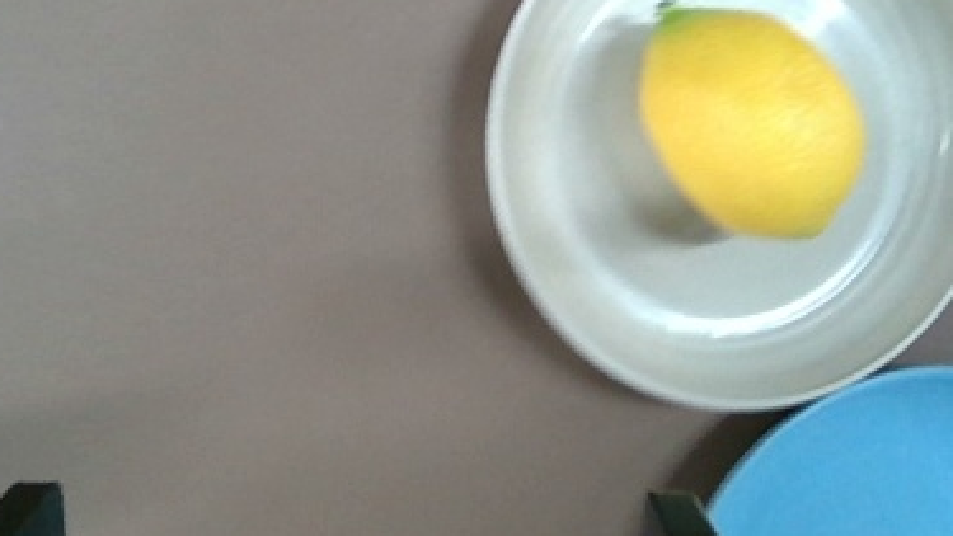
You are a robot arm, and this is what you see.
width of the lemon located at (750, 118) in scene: 7.0 cm
